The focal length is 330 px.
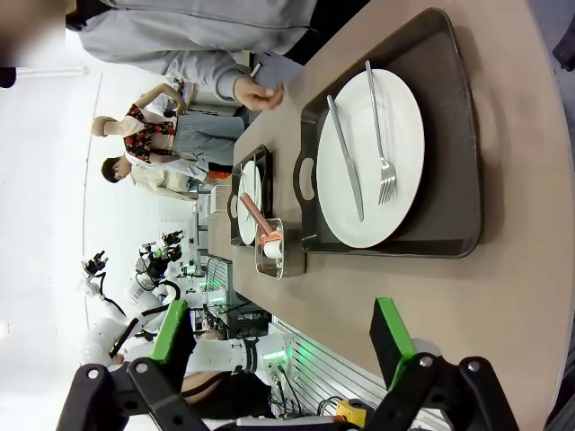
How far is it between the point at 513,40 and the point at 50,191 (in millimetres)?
5189

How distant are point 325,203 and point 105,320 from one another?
968mm

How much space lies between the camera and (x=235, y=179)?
1.194 metres

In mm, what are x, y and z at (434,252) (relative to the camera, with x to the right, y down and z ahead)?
(161, 35, 335)

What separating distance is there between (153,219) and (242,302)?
3.012 m

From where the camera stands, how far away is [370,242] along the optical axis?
43.2 cm

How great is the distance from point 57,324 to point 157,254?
4.093m

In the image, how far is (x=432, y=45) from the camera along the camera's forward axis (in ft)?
1.122

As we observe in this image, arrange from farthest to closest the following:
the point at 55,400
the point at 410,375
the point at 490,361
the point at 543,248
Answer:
the point at 55,400
the point at 490,361
the point at 543,248
the point at 410,375

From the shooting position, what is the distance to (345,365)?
766 mm

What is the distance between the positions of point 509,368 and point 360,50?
0.506m

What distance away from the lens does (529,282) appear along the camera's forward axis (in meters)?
0.237

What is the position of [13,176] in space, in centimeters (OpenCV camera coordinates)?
(-409.3, -66.1, 353.9)

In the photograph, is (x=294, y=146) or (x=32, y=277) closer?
(x=294, y=146)

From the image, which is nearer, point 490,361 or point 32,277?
point 490,361

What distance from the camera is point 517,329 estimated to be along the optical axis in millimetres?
241

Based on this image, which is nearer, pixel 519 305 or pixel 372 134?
pixel 519 305

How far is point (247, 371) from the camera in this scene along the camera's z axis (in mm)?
1044

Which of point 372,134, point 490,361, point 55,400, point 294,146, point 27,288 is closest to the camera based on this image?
point 490,361

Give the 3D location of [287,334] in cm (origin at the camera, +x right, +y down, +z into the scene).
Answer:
(-0.7, 39.9, 109.9)

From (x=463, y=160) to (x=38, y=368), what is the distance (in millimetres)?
5560

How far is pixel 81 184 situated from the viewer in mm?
4098

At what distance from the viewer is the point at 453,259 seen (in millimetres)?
328
